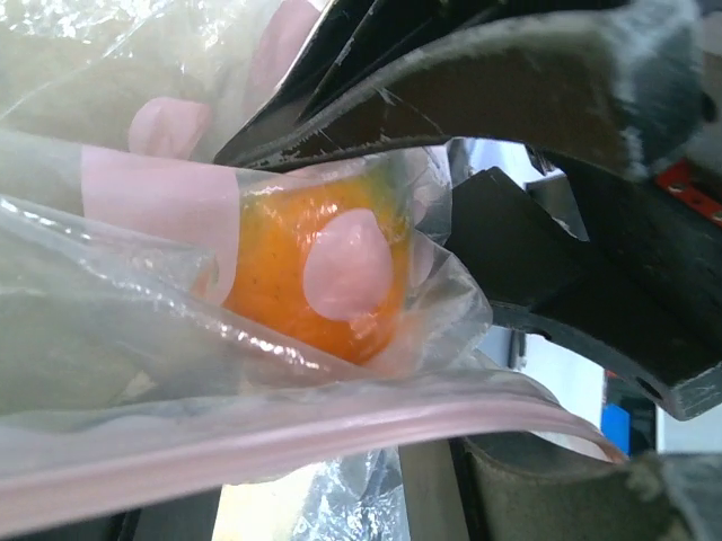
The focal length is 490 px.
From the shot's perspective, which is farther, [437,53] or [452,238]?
[452,238]

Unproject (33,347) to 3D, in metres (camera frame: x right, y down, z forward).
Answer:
(-0.081, 0.019, 0.116)

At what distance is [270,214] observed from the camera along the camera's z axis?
11.6 centimetres

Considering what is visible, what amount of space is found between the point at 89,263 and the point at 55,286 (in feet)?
0.035

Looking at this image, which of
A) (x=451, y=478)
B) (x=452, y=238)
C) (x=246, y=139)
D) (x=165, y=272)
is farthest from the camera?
(x=452, y=238)

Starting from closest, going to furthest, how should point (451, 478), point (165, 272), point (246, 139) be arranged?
point (451, 478)
point (165, 272)
point (246, 139)

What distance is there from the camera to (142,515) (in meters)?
0.075

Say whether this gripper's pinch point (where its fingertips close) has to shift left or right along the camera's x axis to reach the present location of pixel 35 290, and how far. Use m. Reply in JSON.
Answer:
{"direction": "left", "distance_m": 0.066}

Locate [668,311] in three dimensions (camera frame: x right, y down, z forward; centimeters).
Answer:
(7.2, 1.0, 11.7)

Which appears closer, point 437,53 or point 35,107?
point 437,53

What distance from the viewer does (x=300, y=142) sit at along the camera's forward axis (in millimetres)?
116

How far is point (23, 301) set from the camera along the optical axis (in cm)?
11.5

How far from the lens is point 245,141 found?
135 millimetres

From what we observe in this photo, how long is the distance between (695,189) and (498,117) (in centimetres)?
3.8

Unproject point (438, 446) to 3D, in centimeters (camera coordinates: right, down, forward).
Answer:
(1.4, 3.1, 8.6)

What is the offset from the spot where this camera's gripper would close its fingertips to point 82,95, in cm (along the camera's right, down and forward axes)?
(-7.6, -8.2, 0.5)

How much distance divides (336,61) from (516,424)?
0.093 meters

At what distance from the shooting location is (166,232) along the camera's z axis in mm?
115

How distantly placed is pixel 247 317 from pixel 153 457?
44 millimetres

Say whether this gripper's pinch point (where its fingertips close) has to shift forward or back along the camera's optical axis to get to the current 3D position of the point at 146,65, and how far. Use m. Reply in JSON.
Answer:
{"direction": "forward", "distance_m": 0.021}

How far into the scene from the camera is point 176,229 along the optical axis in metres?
0.115

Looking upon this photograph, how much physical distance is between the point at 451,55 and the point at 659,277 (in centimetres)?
7.3

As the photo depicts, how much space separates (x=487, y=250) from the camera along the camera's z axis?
0.150 meters

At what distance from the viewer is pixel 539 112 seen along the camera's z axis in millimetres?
69

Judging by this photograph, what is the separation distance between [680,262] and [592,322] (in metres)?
0.029

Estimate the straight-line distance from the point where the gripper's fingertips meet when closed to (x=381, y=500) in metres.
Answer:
0.234
